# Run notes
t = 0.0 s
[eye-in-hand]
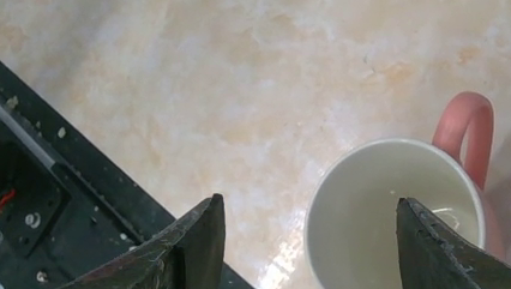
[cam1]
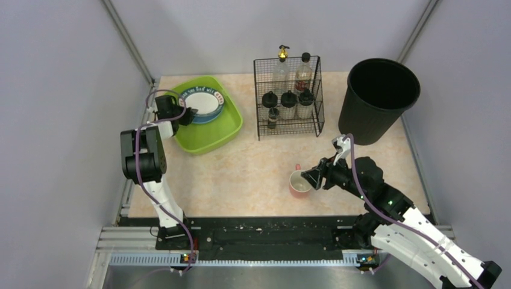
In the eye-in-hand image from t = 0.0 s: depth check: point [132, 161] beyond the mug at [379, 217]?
yes
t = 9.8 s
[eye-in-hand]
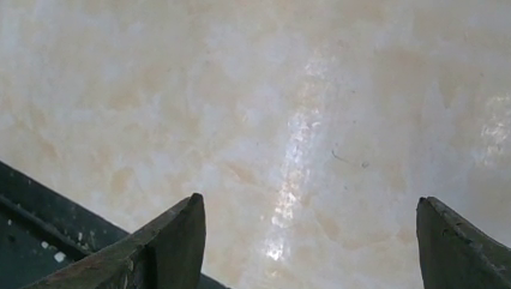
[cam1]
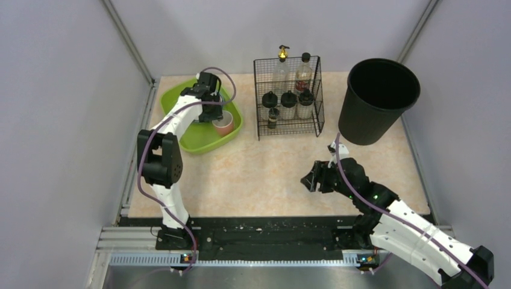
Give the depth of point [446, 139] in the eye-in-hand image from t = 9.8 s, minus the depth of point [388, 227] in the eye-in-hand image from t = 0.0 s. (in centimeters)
-4.5 centimetres
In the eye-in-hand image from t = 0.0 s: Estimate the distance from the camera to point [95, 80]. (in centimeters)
52.8 centimetres
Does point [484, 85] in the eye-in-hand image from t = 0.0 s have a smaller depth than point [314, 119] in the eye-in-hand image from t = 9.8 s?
no
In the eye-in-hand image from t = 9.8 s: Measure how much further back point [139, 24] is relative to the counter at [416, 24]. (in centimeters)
10.6 centimetres
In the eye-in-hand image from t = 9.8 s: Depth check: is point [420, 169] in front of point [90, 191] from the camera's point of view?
yes
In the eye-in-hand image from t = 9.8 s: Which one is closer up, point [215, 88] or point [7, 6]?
point [215, 88]
